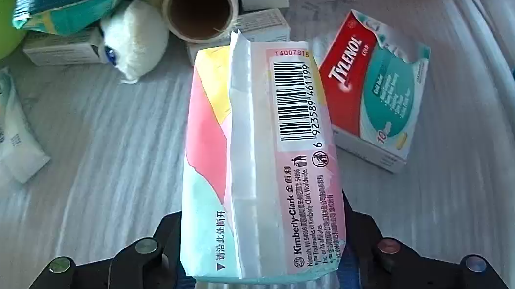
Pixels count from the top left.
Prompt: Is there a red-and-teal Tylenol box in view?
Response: yes

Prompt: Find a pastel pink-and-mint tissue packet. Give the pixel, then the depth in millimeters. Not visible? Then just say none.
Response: [259, 162], 78 mm

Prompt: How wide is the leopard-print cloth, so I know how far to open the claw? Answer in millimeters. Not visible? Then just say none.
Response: none

